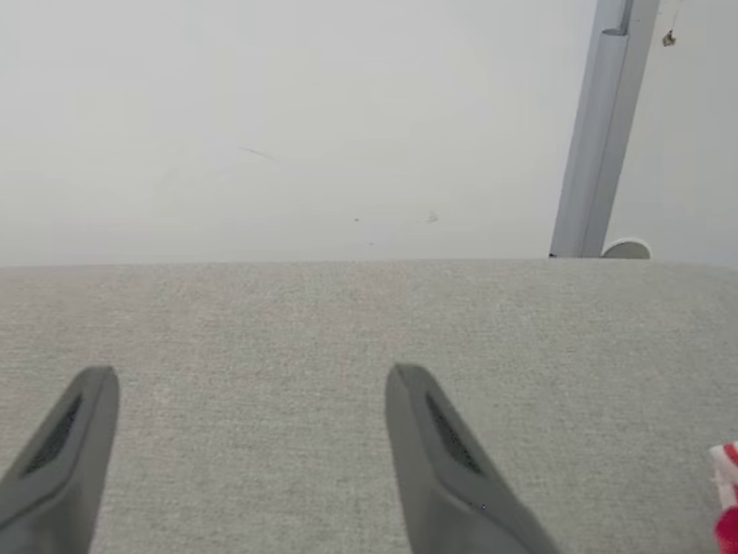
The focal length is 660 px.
If I drew a straight line from the point at <34, 534> to the point at <308, 31>, how long would it be?
[1] 477 mm
[2] 684 mm
[1]
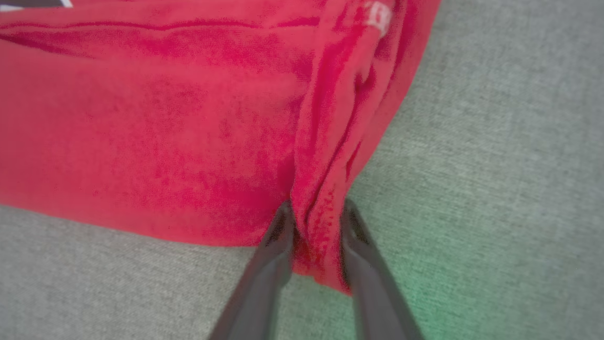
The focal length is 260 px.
If I drew a straight line from the point at <146, 82> to the point at <218, 259>, how long would it be?
[1] 34 mm
[2] 69 mm
[2]
